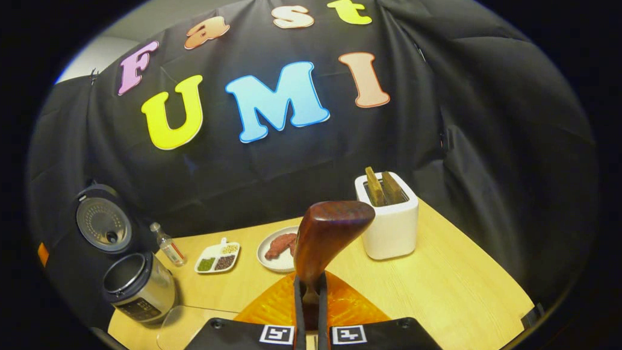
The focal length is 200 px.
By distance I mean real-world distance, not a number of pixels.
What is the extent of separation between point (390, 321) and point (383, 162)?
793 millimetres

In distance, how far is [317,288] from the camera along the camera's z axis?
106 millimetres

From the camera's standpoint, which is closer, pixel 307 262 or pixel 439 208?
pixel 307 262

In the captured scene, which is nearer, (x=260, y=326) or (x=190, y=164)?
(x=260, y=326)

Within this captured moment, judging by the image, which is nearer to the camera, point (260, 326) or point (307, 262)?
point (260, 326)

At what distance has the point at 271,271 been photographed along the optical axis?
0.44 metres

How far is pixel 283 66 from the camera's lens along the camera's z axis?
0.66m

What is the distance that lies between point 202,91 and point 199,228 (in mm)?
691

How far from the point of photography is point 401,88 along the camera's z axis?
679mm

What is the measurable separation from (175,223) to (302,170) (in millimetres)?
679

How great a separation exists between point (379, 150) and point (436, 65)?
54.0 cm

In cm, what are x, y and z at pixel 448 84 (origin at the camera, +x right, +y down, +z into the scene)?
(56.2, -44.6, 56.0)

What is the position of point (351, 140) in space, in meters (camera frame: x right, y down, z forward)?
(0.160, -0.159, 0.749)

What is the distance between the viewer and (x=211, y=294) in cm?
36.8

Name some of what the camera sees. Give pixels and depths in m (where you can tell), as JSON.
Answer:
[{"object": "rice cooker", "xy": [139, 285]}, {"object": "wooden spoon", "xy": [327, 235], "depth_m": 0.087}, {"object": "white chopstick holder", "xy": [389, 220], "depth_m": 0.331}, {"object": "table", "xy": [454, 296], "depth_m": 0.209}, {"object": "small bottle", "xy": [168, 249], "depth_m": 0.478}]

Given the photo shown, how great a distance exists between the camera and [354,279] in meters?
0.35

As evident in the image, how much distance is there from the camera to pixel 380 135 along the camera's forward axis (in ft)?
2.46

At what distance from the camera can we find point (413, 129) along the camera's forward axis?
72.7 centimetres
